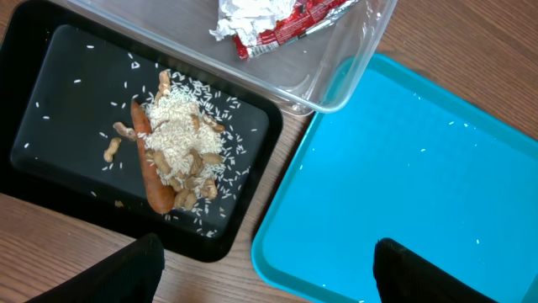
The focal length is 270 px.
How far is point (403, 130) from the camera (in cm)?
33.9
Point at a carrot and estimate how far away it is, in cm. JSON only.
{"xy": [160, 193], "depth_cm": 29.1}
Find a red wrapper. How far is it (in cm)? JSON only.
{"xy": [296, 21], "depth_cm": 28.3}
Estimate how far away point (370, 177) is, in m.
0.342
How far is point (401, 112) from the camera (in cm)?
33.6
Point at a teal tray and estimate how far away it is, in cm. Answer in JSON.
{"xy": [414, 171], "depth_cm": 34.7}
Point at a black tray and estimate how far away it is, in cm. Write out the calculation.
Pixel: (51, 181)
Opposite edges: (83, 219), (156, 51)
Span in pixels = √((156 - 83)² + (219 - 51)²) = 183 px
Actual span ≈ 19.6 cm
Distance = focal length · actual span / span in pixels = 270 · 19.6 / 183 = 28.9 cm
